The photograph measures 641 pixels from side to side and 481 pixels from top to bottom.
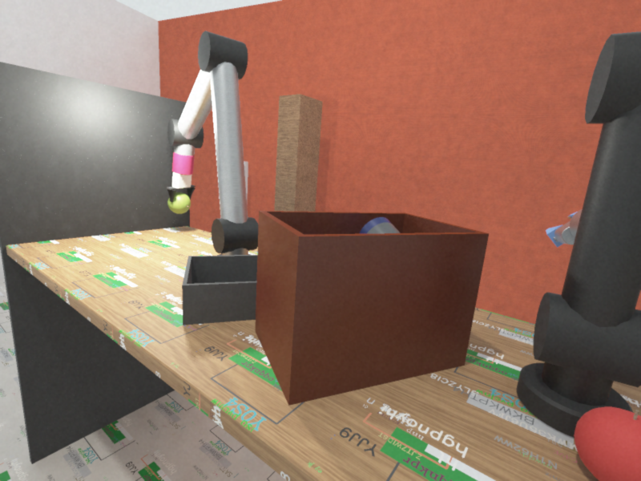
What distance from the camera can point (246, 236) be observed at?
0.877m

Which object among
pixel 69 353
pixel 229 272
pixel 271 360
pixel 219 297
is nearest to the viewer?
pixel 271 360

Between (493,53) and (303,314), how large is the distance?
267.1cm

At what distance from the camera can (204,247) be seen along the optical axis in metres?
1.142

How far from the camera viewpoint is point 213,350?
20.83 inches

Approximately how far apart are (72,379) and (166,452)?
0.438 metres

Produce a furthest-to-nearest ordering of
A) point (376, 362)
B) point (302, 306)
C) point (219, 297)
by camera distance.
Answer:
point (219, 297) → point (376, 362) → point (302, 306)

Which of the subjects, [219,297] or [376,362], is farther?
[219,297]

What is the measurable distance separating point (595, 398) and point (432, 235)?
278mm

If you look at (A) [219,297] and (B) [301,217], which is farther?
(A) [219,297]

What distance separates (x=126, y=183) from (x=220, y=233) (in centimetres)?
63.3

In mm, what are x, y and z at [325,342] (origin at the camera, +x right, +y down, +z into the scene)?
(7, 130, 421)

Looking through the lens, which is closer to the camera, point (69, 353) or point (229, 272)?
point (229, 272)

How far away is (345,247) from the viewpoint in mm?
401

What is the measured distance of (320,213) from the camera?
0.586 m

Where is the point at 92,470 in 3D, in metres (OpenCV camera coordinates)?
(-0.796, 0.801, 1.155)

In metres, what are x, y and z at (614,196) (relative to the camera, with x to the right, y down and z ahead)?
(0.328, -0.049, 0.368)

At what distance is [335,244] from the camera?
0.394 meters

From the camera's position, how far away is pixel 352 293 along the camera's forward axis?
0.421 m

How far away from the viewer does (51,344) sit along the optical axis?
114.0 cm

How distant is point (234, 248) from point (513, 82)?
2387 mm

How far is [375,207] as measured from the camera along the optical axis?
286.4cm

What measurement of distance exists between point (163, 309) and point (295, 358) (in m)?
0.375
